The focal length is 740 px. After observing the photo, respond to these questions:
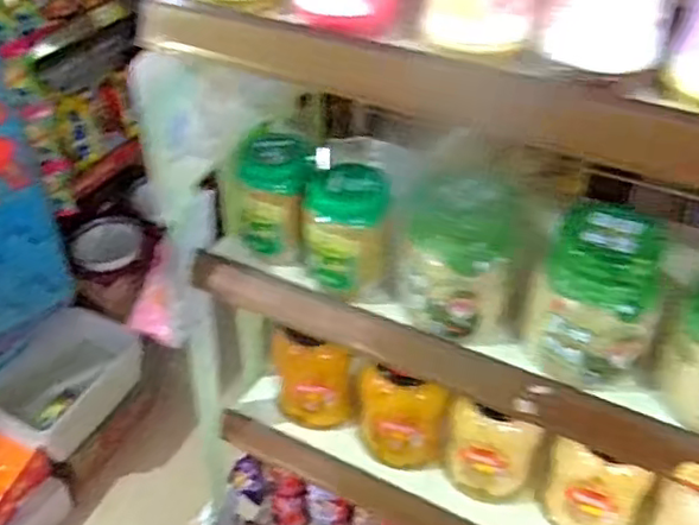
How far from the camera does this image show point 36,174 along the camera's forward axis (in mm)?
1351

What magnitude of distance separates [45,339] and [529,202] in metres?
1.19

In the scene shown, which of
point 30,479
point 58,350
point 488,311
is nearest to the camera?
point 488,311

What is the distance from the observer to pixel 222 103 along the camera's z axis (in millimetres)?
740

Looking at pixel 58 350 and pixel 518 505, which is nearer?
pixel 518 505

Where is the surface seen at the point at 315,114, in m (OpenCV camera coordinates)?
(-0.043, -0.183, 0.916)

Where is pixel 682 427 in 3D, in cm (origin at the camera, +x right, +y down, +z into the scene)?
(27.9, 13.7, 61.7)

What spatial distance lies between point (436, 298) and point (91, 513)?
4.148ft

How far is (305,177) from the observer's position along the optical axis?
2.227 feet

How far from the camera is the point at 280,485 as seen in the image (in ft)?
3.39

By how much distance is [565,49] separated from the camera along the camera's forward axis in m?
0.48

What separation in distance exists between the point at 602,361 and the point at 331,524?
54.2cm

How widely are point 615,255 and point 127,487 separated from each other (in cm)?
138.8

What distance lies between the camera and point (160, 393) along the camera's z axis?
1.74 m

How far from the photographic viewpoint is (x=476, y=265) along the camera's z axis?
2.068 feet

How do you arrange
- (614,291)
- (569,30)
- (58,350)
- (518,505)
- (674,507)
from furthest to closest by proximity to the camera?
(58,350)
(518,505)
(674,507)
(614,291)
(569,30)

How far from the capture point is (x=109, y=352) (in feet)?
5.66

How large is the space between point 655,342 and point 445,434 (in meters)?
0.29

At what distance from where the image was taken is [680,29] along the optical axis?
45.9 centimetres

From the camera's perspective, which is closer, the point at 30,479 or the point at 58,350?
the point at 30,479

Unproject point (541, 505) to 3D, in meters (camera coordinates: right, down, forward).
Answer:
(0.215, 0.272, 0.827)

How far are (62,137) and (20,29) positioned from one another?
36.2 cm

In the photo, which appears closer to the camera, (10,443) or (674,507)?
(674,507)
